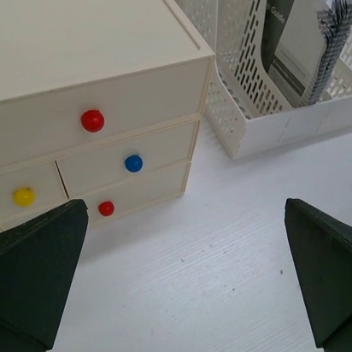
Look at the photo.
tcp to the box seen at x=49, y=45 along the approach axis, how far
0.166 m.
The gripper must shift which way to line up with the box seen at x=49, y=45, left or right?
Left.
